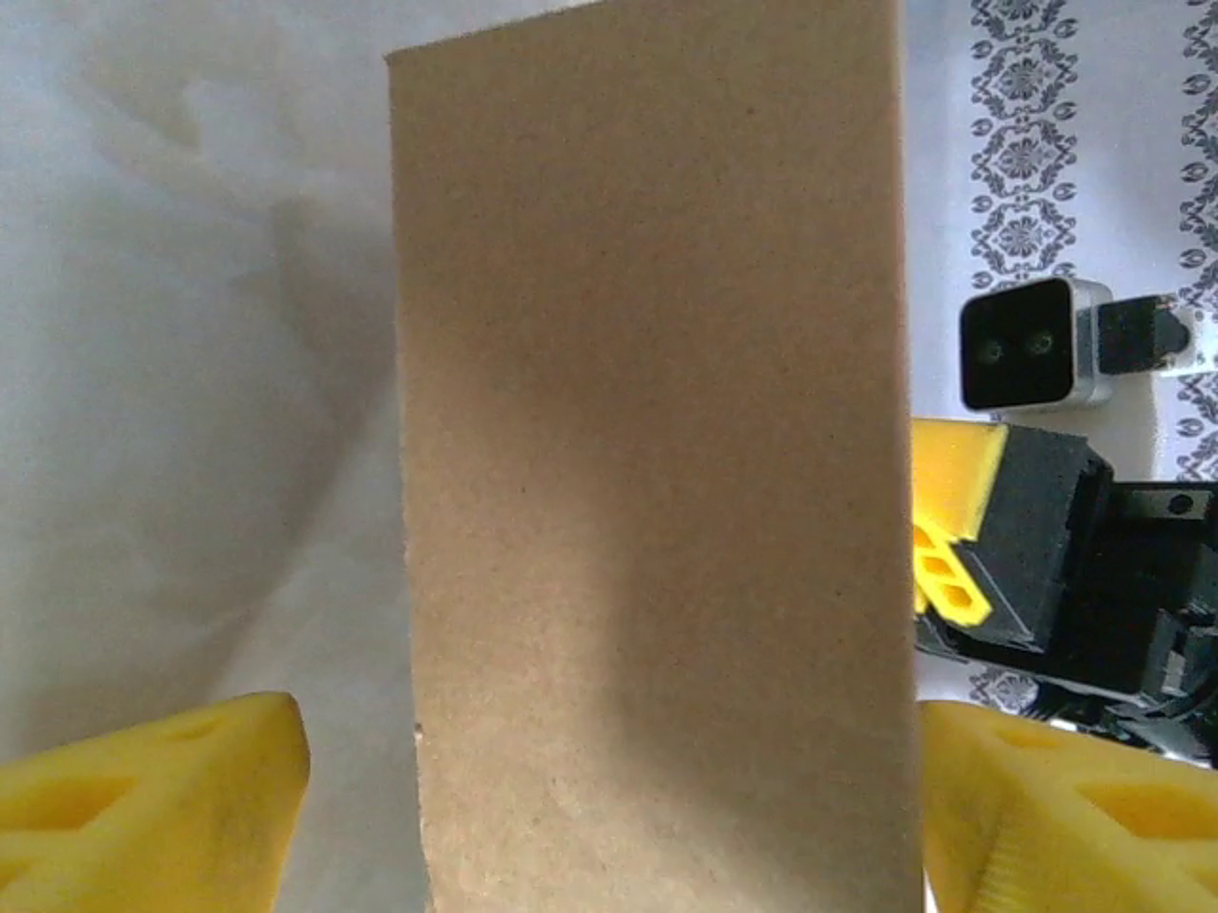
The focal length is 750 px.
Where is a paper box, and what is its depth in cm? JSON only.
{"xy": [649, 200], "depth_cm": 7.2}
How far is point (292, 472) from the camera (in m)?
0.11
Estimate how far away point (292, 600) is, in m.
0.11
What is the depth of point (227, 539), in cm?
9.9
